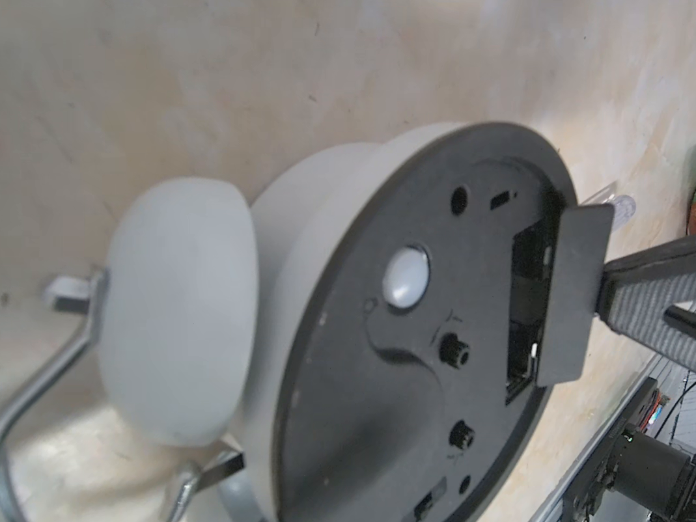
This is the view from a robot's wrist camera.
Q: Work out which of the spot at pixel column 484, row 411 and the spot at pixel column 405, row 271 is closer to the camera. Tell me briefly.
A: Closer: the spot at pixel column 405, row 271
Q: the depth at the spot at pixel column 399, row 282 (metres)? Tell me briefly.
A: 0.081 meters or so.
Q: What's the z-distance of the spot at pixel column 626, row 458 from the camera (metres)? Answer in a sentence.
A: The spot at pixel column 626, row 458 sits about 0.385 meters away.
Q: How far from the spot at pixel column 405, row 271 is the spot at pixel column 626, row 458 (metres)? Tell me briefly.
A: Estimated: 0.434 meters.
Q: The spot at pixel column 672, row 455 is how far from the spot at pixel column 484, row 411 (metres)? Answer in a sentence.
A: The distance is about 0.389 meters.
